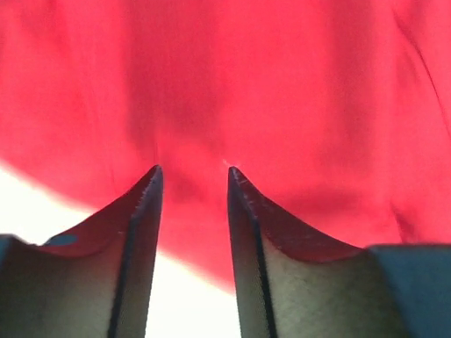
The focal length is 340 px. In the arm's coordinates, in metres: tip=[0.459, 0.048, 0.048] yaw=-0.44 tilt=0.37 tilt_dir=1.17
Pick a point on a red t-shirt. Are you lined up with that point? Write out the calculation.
Red t-shirt: pixel (261, 48)
Going straight down, the gripper lands at: (195, 162)
Gap right in the image ≈ 0.028 m
Gap up in the image ≈ 0.050 m
Image right, in the arm's axes = (cos(yaw), sin(yaw)) = (cos(-0.44), sin(-0.44)) = (0.905, -0.426)
Image up, in the arm's axes = (-sin(yaw), cos(yaw)) = (0.426, 0.905)
Move = gap right × image right + gap up × image up = 0.028 × (0.905, -0.426) + 0.050 × (0.426, 0.905) = (0.047, 0.033) m
Goal = tip + move = (0.459, 0.048) + (0.047, 0.033) = (0.506, 0.081) m
Distance to move = √(0.047² + 0.033²) = 0.057 m
Lined up (within 0.02 m)? 0.057 ≥ 0.02, so no
